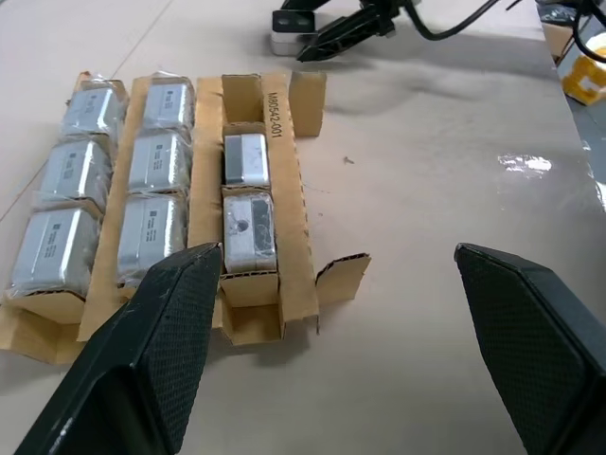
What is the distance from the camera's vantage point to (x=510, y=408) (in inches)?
3.01

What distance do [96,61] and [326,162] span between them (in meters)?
0.226

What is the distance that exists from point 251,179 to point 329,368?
0.100 metres

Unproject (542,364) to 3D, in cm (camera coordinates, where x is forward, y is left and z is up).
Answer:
(6.6, -4.2, -2.4)

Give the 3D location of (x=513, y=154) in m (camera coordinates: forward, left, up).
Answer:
(0.270, -0.149, 0.053)

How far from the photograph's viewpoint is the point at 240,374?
0.175m

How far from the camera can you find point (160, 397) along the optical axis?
0.062 m

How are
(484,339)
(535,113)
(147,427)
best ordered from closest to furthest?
(147,427)
(484,339)
(535,113)

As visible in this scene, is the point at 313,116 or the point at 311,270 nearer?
the point at 311,270

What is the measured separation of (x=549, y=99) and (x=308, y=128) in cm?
20.9

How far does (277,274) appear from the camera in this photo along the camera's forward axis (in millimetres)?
170

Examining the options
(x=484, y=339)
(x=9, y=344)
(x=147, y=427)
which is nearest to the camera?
(x=147, y=427)

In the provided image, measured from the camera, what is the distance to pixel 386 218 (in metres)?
0.232

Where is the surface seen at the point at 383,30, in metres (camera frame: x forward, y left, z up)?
(0.312, -0.065, 0.165)

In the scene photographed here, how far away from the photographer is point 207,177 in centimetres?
19.8

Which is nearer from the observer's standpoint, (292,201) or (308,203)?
(292,201)

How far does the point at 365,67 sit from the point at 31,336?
0.295 m

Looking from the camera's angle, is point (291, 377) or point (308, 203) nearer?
point (291, 377)

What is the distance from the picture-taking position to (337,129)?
275 mm

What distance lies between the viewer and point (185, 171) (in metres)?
0.197

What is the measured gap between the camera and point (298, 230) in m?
0.180

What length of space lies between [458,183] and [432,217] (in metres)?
0.038

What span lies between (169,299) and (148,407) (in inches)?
0.71
